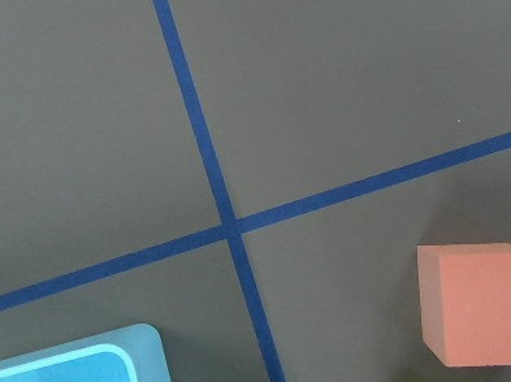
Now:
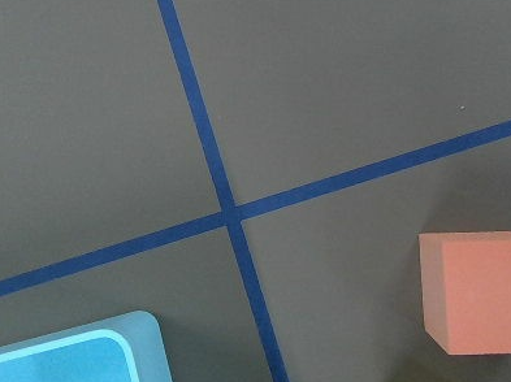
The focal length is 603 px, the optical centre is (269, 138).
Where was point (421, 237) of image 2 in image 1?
[420, 249]
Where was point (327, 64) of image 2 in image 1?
[325, 78]
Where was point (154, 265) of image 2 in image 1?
[155, 278]
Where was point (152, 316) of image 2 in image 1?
[154, 329]
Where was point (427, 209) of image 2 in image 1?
[425, 222]
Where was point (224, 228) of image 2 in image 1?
[224, 240]
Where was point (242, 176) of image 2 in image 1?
[242, 189]
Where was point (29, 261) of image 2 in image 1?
[32, 275]
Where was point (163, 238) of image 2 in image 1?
[164, 251]
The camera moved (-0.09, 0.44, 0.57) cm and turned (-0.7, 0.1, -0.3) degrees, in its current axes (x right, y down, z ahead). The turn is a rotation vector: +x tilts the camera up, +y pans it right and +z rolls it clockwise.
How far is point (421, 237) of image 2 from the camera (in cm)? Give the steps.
Match in image 1: (420, 249)
Lens distortion: small
Corrected for the turn = (420, 249) rotated by (0.7, -0.1, 0.3) degrees = (418, 242)
Parallax in y = 242 − 237 = 5 px, too small to triangulate
Depth ≈ 39.1 cm
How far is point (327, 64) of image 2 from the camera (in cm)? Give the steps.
Match in image 1: (325, 78)
Lens distortion: small
Corrected for the turn = (325, 78) rotated by (0.7, -0.1, 0.3) degrees = (324, 71)
Parallax in y = 71 − 64 = 7 px, too small to triangulate
Depth ≈ 40.7 cm
